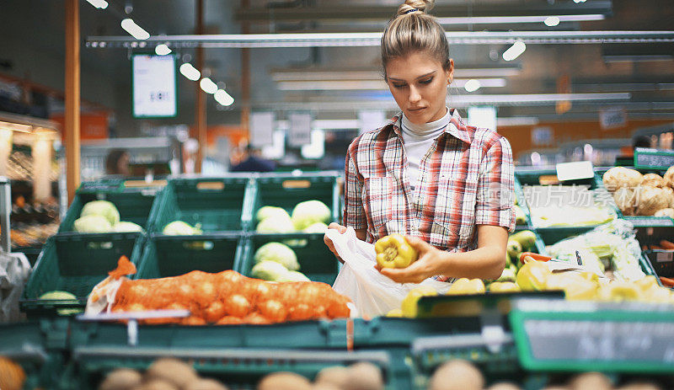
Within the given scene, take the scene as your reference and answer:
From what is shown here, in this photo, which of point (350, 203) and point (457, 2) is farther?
point (457, 2)

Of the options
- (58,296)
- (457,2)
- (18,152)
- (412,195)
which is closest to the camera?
(412,195)

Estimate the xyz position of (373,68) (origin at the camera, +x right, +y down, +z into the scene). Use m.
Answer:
(0.72, -2.48, 9.72)

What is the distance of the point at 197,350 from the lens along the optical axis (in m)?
1.04

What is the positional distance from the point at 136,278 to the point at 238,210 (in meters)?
1.21

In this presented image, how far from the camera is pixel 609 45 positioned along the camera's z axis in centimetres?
1227

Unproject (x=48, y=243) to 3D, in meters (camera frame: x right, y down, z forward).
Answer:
(-2.06, 0.35, 3.54)

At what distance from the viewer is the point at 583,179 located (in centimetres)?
377

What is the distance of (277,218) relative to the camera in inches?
157

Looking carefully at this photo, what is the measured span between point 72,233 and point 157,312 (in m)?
2.83

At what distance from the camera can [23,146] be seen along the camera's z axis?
250 inches

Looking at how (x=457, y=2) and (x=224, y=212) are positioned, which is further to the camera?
(x=457, y=2)

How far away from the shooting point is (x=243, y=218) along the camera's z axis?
3.79 meters

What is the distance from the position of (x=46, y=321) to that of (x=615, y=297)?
137 cm

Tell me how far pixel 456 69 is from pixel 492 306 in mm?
8528

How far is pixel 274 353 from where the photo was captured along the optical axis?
102cm

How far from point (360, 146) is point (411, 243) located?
700mm

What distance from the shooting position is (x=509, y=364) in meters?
1.00

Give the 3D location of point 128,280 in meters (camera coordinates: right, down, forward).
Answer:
(-0.70, 0.29, 1.66)

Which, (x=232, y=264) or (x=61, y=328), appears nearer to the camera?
(x=61, y=328)

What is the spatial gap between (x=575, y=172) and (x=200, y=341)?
320cm

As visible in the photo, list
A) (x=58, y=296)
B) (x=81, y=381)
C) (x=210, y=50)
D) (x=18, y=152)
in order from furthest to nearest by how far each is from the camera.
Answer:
(x=210, y=50) → (x=18, y=152) → (x=58, y=296) → (x=81, y=381)

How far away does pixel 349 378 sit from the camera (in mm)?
962
